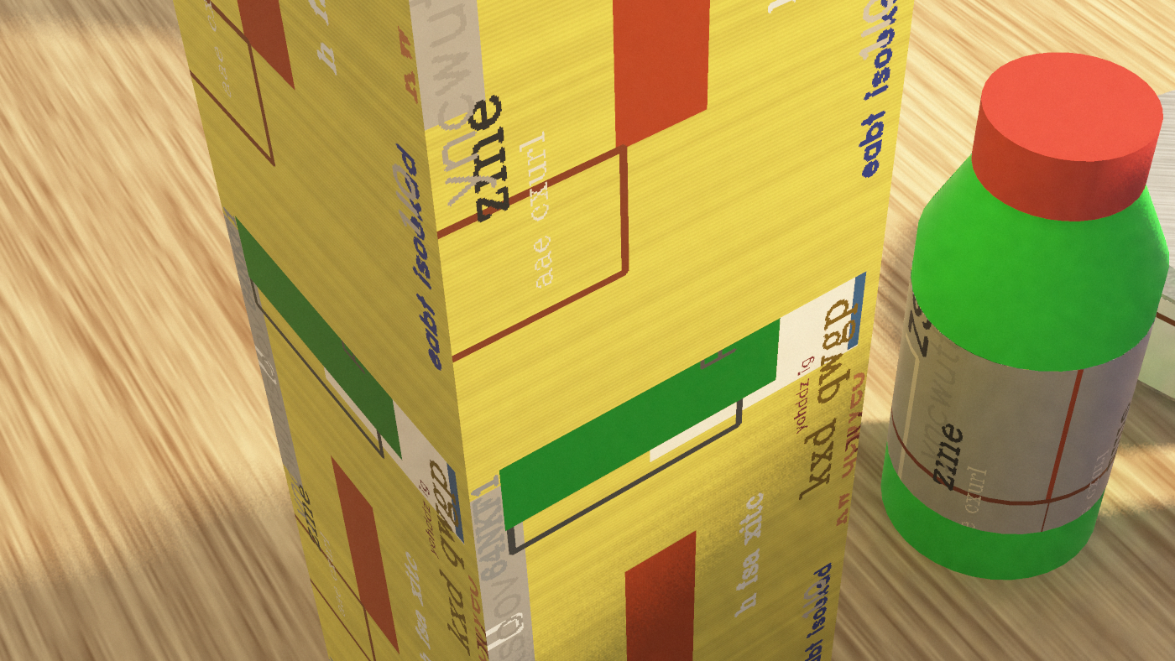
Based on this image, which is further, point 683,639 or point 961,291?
point 961,291

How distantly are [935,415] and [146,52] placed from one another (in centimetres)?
26.6

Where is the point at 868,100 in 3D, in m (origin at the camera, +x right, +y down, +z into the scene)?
(0.034, -0.028, 0.209)

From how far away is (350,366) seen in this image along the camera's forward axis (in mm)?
228

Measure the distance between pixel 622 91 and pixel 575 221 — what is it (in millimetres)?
16

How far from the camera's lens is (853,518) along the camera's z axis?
0.359 m

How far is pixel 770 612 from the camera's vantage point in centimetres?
27.6

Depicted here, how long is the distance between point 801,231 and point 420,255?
0.056m

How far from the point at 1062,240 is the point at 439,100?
0.156 meters

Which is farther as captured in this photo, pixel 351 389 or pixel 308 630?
pixel 308 630

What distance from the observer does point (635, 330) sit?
0.209m

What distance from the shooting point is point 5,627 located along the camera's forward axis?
1.133 ft

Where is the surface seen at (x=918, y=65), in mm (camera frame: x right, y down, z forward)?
(91, -72, 469)

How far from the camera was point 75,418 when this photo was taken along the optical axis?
38.5 centimetres

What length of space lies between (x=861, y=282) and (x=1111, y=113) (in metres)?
0.080

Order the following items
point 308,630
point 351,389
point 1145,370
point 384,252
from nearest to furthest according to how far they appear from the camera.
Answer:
point 384,252 < point 351,389 < point 308,630 < point 1145,370

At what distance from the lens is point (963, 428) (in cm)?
32.0

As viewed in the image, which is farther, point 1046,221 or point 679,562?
point 1046,221

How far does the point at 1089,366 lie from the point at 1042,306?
0.017 metres

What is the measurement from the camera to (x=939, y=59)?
1.545 feet

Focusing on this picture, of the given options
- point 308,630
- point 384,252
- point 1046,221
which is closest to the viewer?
point 384,252

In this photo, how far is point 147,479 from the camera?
372 millimetres

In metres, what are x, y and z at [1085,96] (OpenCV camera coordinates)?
(0.085, -0.040, 0.291)
